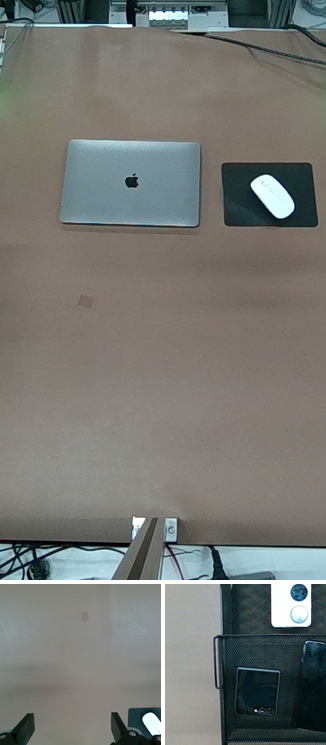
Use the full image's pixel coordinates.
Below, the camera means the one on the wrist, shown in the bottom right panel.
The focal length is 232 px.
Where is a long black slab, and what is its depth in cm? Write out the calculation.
Location: (319, 686)
Edges: (313, 730), (325, 642)
Size in the image = sqrt((325 - 313)**2 + (730 - 642)**2) = 89 px
Actual size ~ 15.9 cm
Depth = focal length * actual size / size in the image = 232 * 15.9 / 89 = 41.4 cm
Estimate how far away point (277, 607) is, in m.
0.430
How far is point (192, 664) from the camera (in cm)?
53.4
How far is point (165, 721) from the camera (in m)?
0.556
